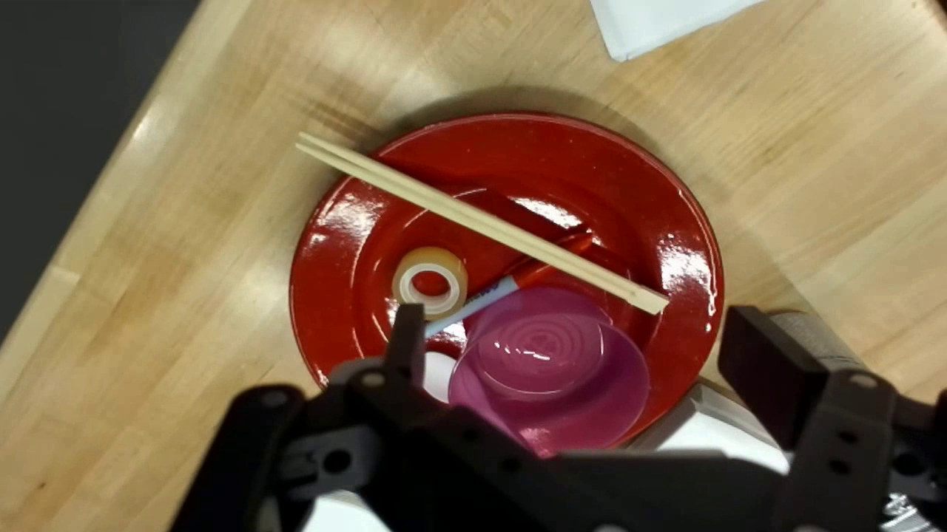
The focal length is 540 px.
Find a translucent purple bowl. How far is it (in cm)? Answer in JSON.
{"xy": [547, 355], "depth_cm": 36.3}
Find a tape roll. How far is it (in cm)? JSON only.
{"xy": [452, 270], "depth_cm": 32.4}
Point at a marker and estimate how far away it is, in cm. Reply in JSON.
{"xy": [484, 298], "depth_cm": 33.6}
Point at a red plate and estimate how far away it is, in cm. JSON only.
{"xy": [621, 166], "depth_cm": 28.2}
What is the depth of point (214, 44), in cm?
27.7
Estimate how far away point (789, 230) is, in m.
0.320
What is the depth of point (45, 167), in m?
0.313
